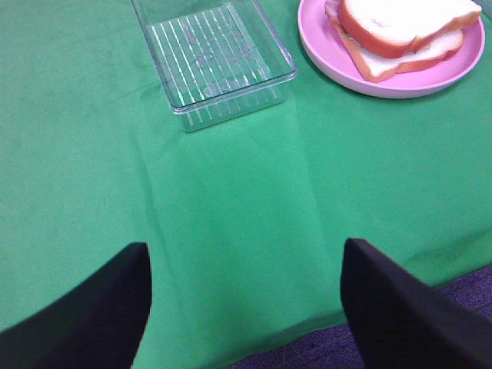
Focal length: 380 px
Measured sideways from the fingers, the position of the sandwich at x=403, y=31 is 17.5 cm right.
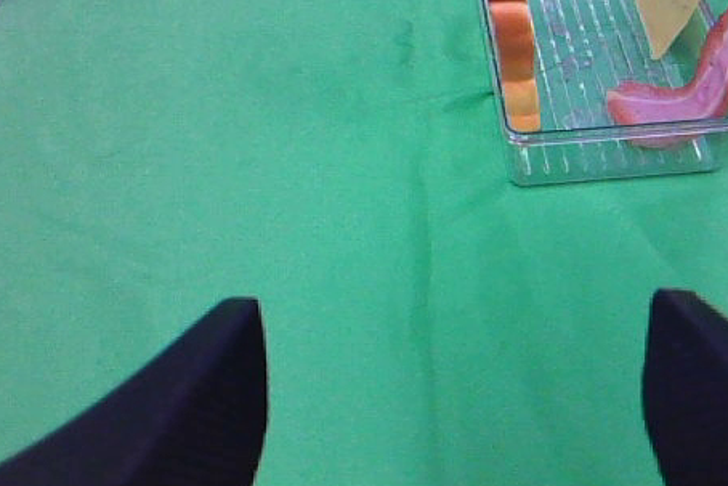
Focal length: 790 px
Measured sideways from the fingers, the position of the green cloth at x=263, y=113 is 10.9 cm left.
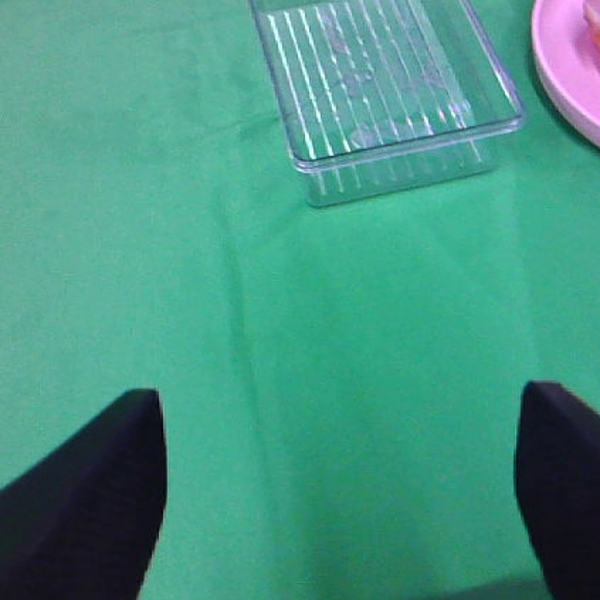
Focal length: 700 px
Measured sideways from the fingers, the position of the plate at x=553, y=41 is 14.9 cm right.
